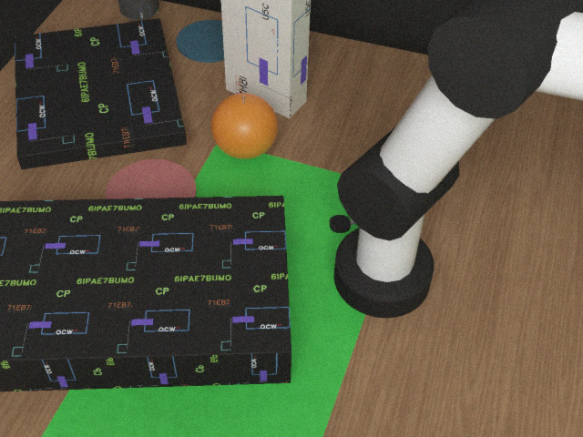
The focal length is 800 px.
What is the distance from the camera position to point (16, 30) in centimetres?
238.8

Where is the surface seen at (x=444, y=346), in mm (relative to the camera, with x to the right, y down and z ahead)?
(142, 119, 750)

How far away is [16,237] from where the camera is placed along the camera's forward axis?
75.8cm

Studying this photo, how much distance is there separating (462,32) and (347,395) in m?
0.352

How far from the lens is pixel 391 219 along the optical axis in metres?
0.662

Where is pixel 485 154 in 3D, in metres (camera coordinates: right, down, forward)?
(0.221, -0.073, 0.918)

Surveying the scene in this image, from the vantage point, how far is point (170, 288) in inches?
28.43

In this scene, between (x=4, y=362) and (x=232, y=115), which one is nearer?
(x=4, y=362)

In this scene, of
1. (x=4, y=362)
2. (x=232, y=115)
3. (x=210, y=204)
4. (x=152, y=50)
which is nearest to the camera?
(x=4, y=362)

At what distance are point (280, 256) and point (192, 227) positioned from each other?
3.57 inches

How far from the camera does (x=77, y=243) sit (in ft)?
2.473

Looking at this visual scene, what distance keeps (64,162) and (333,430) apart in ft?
1.409

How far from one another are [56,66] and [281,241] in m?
0.406

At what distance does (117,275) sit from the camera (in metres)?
0.730

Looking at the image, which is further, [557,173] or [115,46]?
[115,46]

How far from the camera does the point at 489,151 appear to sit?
0.921 metres

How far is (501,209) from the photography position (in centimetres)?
86.3
